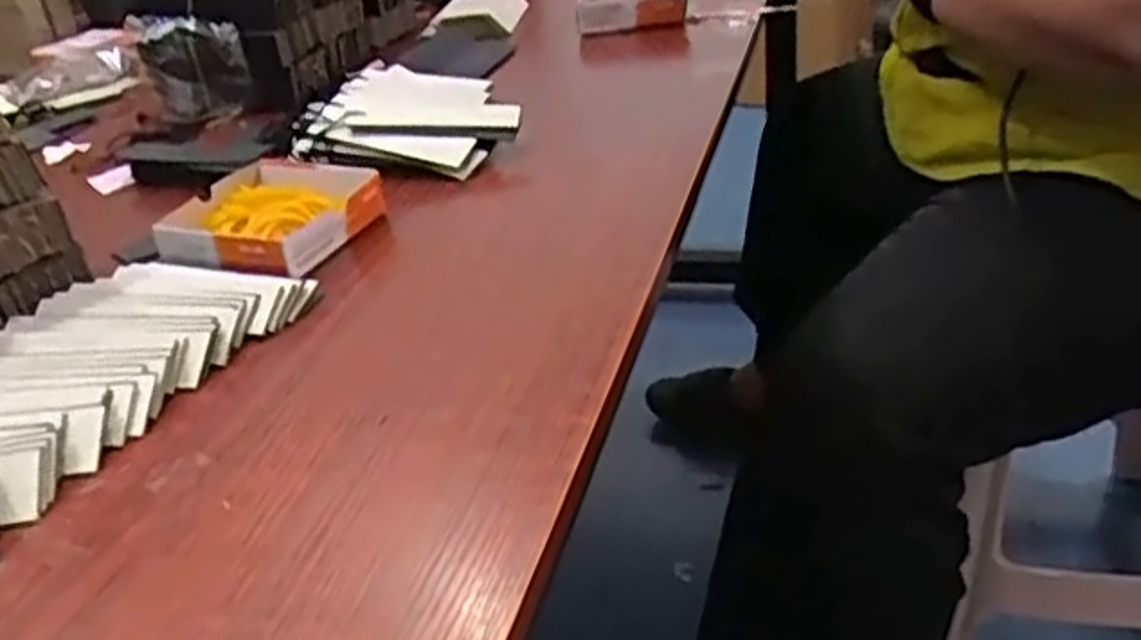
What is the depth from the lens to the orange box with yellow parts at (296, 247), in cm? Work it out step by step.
Edge pixels: (153, 239), (381, 178)
Actual size parallel to the image plane ≈ 15.0 cm
Apparent size = √((381 - 153)² + (239 - 178)²) = 236 px
Focal length ≈ 1020 px
Distance = focal length × actual size / apparent size = 1020 × 15.0 / 236 = 64.8 cm
